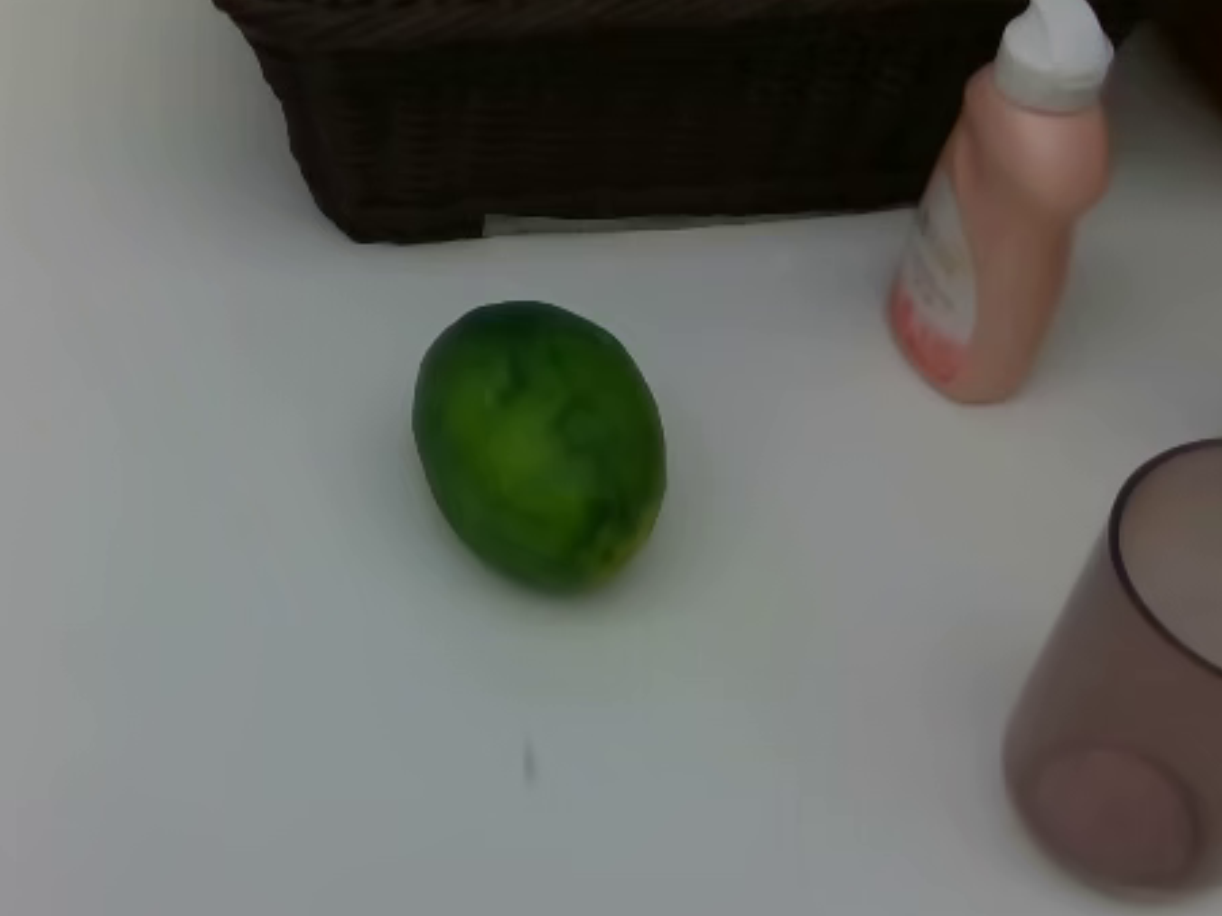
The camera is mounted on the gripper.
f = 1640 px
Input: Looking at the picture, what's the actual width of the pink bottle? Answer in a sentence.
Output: It's about 1.6 inches across.
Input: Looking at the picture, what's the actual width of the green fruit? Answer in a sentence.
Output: It's about 2.5 inches across.
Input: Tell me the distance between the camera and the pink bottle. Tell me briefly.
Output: 17.4 inches, roughly.
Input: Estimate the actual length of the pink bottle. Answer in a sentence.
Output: It's 4.6 inches long.
